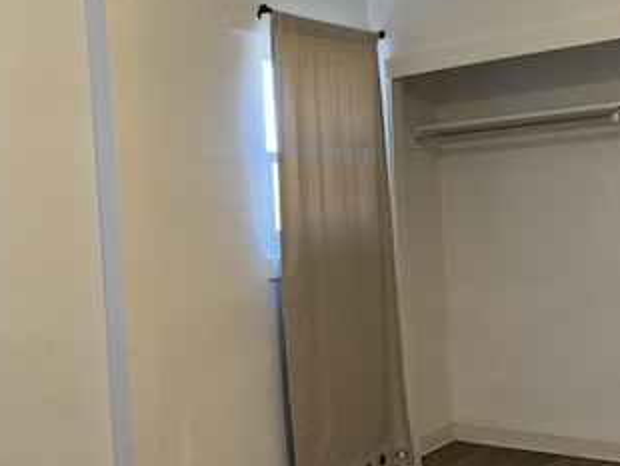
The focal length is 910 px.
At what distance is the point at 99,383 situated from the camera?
3165 mm

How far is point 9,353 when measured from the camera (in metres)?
2.85

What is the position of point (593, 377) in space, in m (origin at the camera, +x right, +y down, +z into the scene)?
(1.45, 0.75, 4.81)

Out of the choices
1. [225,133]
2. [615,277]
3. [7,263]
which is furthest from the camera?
[615,277]

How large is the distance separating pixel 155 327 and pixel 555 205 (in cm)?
246

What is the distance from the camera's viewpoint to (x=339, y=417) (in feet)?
13.7

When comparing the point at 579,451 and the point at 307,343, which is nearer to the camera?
the point at 307,343

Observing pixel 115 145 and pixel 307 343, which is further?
pixel 307 343

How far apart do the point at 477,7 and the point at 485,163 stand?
964 millimetres

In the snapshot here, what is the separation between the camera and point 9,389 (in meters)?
2.85

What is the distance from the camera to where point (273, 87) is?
394 centimetres

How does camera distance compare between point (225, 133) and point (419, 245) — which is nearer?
point (225, 133)

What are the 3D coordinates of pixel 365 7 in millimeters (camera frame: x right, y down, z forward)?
(272, -1144, 4724)

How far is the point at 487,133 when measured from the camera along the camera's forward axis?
4.99 m

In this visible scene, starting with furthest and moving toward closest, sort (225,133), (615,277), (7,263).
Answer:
(615,277)
(225,133)
(7,263)

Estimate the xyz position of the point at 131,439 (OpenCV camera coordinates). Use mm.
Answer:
(-637, 733, 3171)

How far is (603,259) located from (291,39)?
1996mm

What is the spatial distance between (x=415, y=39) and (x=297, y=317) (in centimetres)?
161

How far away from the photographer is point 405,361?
4.68 metres

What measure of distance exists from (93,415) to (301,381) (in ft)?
3.62

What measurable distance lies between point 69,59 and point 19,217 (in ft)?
1.95

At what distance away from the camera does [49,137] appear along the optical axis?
3018mm

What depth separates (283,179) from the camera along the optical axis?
390 centimetres
